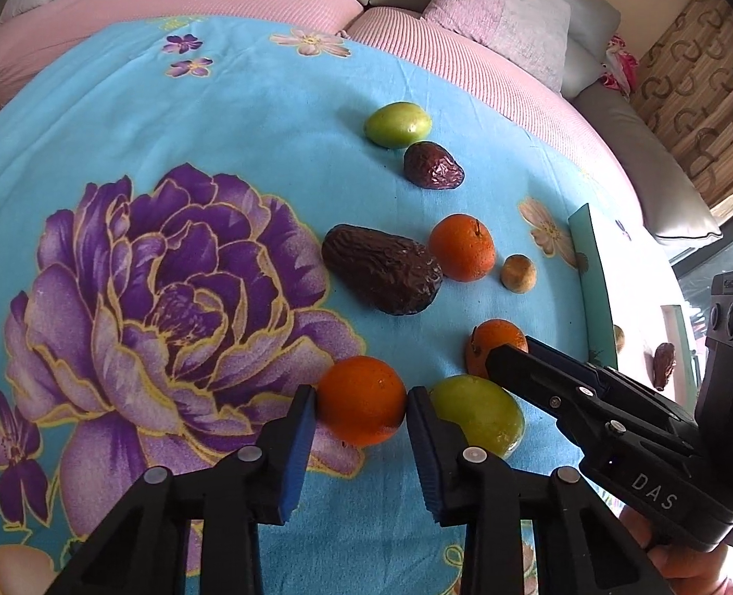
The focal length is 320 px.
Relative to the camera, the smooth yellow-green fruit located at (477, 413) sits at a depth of 11.9 cm.
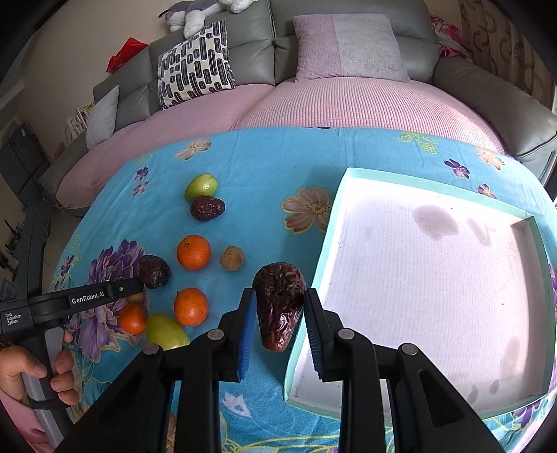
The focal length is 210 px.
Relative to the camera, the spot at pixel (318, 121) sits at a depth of 38.6 cm.
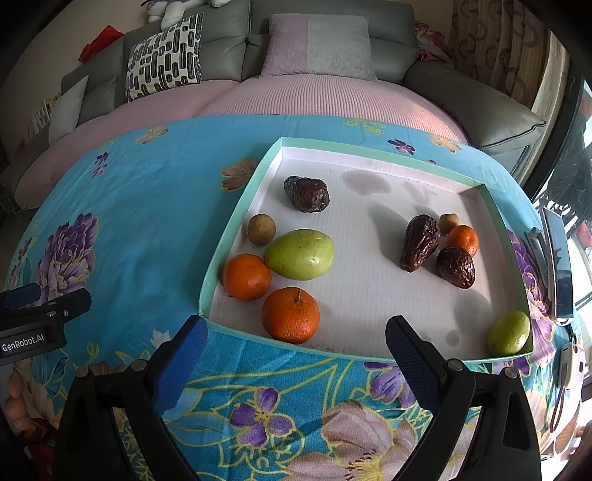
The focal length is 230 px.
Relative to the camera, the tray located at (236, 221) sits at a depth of 19.0 cm.
